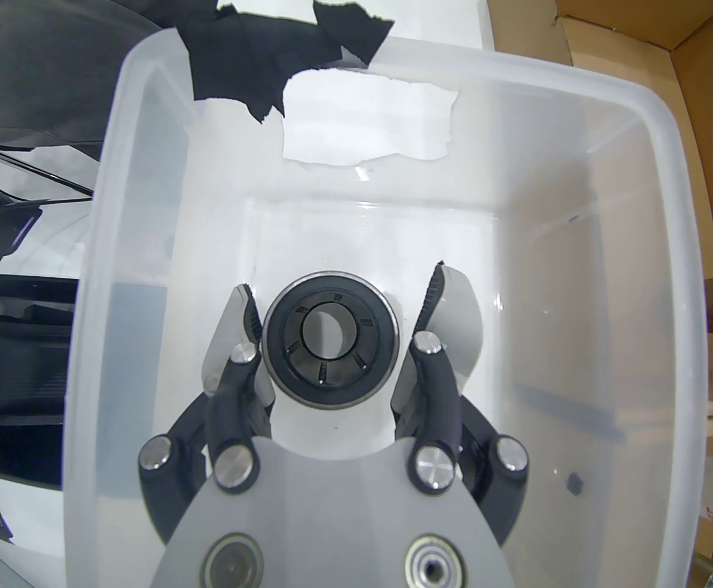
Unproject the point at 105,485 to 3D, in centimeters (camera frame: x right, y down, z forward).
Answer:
(-7.0, 5.8, 7.0)

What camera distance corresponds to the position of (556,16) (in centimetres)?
13.3

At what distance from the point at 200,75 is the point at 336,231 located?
4.09 inches

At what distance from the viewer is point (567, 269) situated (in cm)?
12.7

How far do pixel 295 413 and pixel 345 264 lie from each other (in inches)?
3.82

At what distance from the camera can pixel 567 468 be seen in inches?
4.58

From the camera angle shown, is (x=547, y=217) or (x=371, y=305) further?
(x=547, y=217)

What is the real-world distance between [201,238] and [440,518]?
173 millimetres

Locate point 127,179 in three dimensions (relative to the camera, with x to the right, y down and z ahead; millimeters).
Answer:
(-67, -31, 77)

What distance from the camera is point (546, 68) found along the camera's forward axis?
0.09 meters

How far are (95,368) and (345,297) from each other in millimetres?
78

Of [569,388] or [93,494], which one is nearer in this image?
[93,494]

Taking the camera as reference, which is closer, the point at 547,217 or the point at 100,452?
the point at 100,452

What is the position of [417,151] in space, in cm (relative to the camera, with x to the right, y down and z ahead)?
(3.3, -6.5, 12.8)

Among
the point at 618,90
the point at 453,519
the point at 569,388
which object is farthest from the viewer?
the point at 569,388

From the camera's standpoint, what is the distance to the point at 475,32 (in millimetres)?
204

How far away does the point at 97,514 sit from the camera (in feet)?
0.21

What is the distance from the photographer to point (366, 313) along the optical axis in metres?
0.10

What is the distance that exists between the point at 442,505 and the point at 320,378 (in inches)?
2.30

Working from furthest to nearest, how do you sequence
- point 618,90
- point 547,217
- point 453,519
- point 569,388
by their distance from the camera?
point 547,217 > point 569,388 > point 618,90 > point 453,519

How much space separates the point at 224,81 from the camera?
3.66 inches

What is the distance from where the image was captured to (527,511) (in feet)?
0.45

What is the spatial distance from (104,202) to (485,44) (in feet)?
0.92
